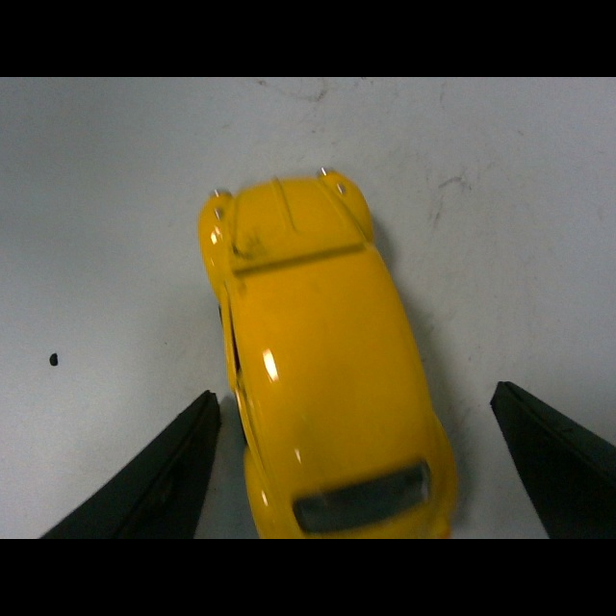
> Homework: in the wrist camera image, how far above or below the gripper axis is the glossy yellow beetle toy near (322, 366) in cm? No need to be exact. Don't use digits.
up: two centimetres
